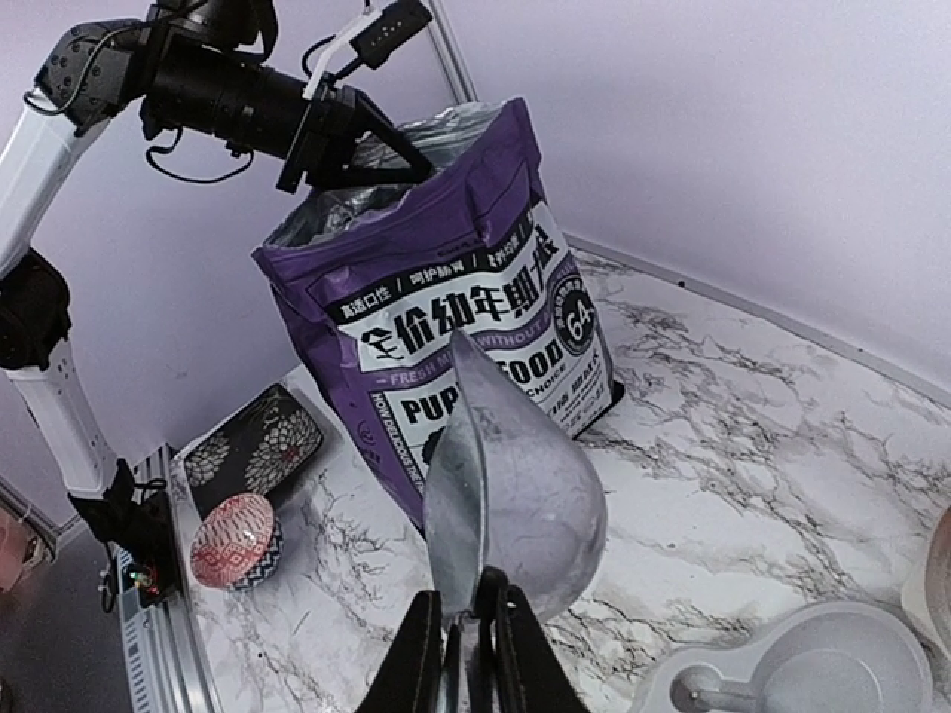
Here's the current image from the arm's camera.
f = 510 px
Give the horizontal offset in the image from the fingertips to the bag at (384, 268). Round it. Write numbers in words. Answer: left five centimetres
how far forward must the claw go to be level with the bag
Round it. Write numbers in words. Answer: twenty-three centimetres
